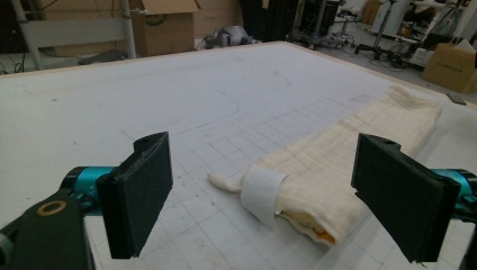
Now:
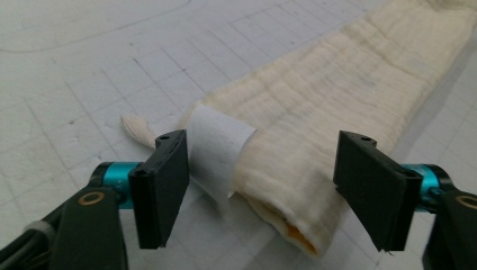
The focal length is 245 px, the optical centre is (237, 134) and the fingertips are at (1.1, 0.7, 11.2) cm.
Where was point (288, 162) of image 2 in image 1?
[311, 193]
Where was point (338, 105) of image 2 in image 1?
[340, 166]
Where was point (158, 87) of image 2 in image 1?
[225, 159]
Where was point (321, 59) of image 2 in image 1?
[326, 140]
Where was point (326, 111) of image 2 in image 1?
[333, 169]
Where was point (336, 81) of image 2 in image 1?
[338, 152]
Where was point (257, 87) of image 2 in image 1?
[288, 155]
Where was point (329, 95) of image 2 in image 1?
[334, 160]
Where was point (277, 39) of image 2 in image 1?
[296, 131]
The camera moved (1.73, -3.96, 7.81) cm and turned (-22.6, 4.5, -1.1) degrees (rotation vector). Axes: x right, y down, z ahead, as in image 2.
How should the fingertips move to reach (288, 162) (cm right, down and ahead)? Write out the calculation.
In image 1: (311, 193)
Lens distortion: small
Corrected for the turn = (311, 193) rotated by (22.6, -4.5, 1.1) degrees = (289, 96)
Disparity in y = 96 − 162 = -66 px
Pixels from centre = 96 − 134 = -38 px
Depth = (focal length × move down − pixels from centre × move ahead) / disparity = (245 × (-3.96) − (-38) × 7.81) / (-66) = (-970.2 − (-296.78)) / (-66) = -673.42 / (-66) = 10.2 cm
Right of the camera = (x − centre x) × depth / focal length = (288 − 237) × 10.2 / 245 = 2.1 cm
Down from the camera = (y − centre y) × depth / focal length = (162 − 134) × 10.2 / 245 = 1.2 cm
From the fingertips = (right, down, depth) − fingertips = (2.1, 1.2, 10.2) − (1.1, 0.7, 11.2) = (1.0, 0.5, -1.0) cm
Between the fingers? yes
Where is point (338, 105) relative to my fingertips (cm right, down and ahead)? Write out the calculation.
In image 1: (340, 166)
Lens distortion: small
Corrected for the turn = (340, 166) rotated by (22.6, -4.5, 1.1) degrees = (320, 70)
Disparity in y = 70 − 105 = -35 px
Pixels from centre = 70 − 134 = -64 px
Depth = (focal length × move down − pixels from centre × move ahead) / disparity = (245 × (-3.96) − (-64) × 7.81) / (-35) = (-970.2 − (-499.84)) / (-35) = -470.36 / (-35) = 13.4 cm
Right of the camera = (x − centre x) × depth / focal length = (338 − 237) × 13.4 / 245 = 5.5 cm
Down from the camera = (y − centre y) × depth / focal length = (105 − 134) × 13.4 / 245 = -1.6 cm
From the fingertips = (right, down, depth) − fingertips = (5.5, -1.6, 13.4) − (1.1, 0.7, 11.2) = (4.4, -2.3, 2.2) cm
Between the fingers? no
